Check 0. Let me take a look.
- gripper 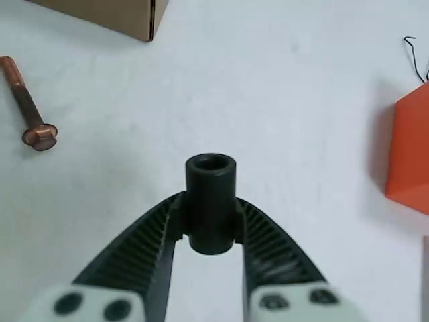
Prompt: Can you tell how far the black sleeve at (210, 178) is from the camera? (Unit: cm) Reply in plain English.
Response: 11.8 cm.

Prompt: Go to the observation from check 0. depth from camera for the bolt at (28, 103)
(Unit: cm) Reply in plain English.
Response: About 20.3 cm from the camera.

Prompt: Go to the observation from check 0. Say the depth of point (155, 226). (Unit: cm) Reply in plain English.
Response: Looks like 11.0 cm.

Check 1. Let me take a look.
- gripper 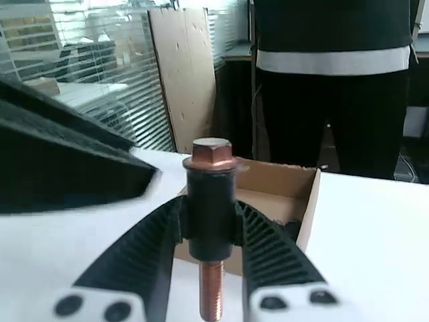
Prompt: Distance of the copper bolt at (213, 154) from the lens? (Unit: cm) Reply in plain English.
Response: Its depth is about 12.0 cm.

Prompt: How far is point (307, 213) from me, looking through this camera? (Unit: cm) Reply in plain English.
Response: Its depth is about 32.4 cm.

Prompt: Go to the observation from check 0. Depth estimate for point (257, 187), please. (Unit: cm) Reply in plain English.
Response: 22.9 cm from the camera.

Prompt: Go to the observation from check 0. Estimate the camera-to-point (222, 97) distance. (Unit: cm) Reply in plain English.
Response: It's roughly 24.9 cm from the lens.

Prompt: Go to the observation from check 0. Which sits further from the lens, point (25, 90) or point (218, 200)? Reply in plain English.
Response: My answer is point (25, 90).

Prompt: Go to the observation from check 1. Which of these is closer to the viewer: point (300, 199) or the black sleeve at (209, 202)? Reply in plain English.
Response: The black sleeve at (209, 202) is closer.

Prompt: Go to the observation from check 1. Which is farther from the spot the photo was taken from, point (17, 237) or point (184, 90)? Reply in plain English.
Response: The farther one is point (184, 90).

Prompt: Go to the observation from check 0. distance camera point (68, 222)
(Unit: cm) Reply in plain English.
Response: That's 19.1 cm.

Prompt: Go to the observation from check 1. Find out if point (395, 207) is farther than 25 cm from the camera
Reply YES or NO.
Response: YES

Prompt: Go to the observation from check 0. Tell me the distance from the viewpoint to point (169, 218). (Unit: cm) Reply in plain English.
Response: Roughly 11.5 cm.

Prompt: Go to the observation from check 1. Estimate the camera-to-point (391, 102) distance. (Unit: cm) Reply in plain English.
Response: The depth is 65.3 cm.

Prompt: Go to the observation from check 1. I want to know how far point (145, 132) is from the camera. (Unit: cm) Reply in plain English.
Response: Its depth is about 115.5 cm.

